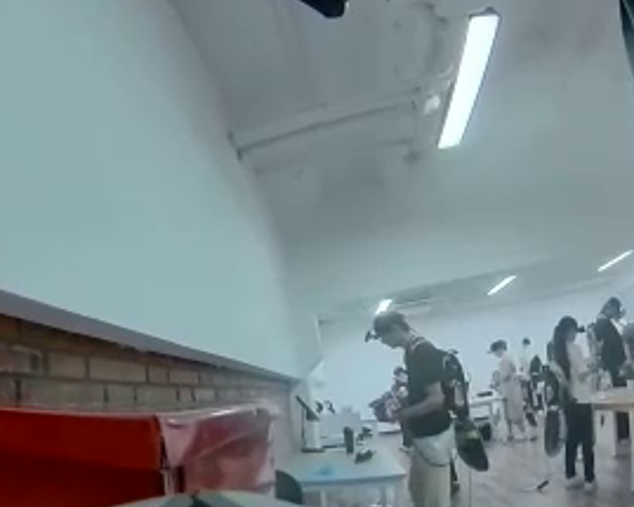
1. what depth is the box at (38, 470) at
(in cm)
12.1 centimeters
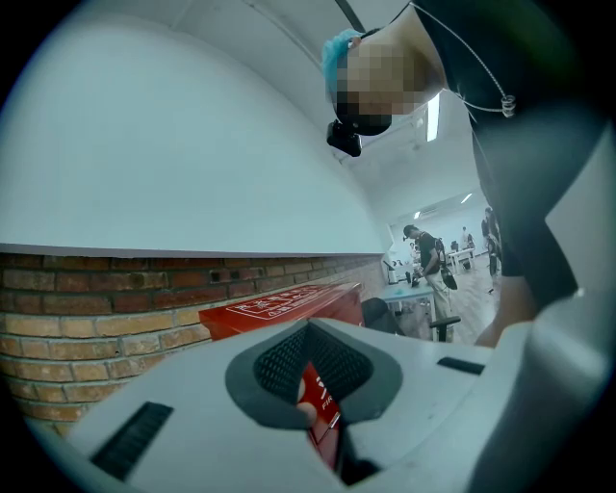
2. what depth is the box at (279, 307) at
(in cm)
23.5 centimeters
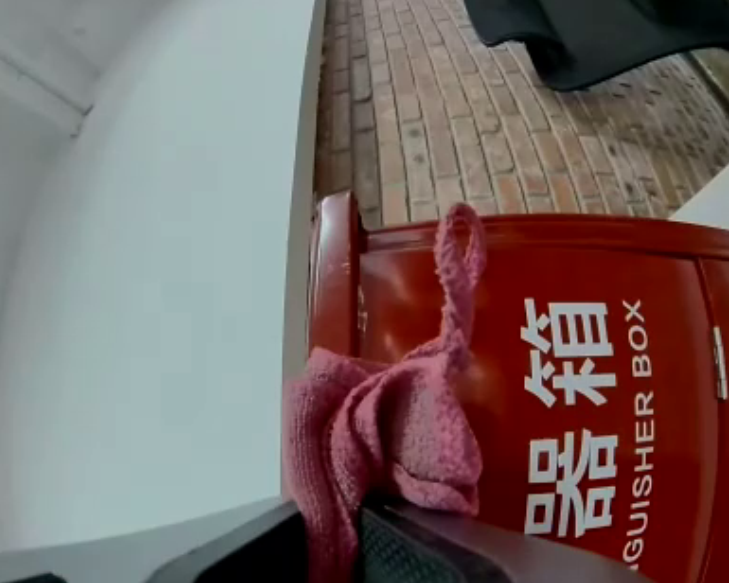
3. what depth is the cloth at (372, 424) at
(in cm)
9.1 centimeters
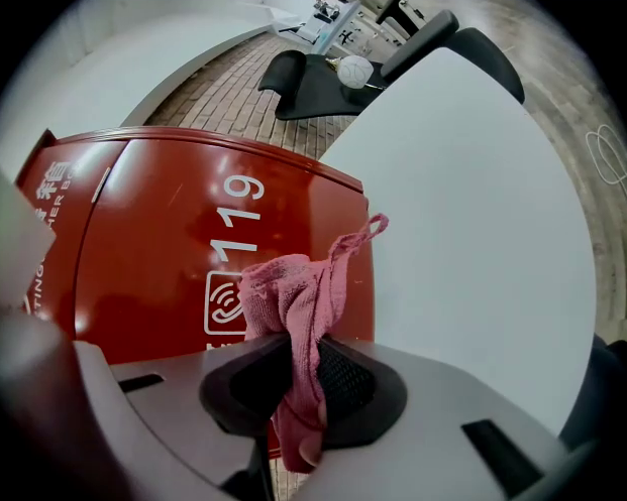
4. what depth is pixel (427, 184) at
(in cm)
14.1 centimeters
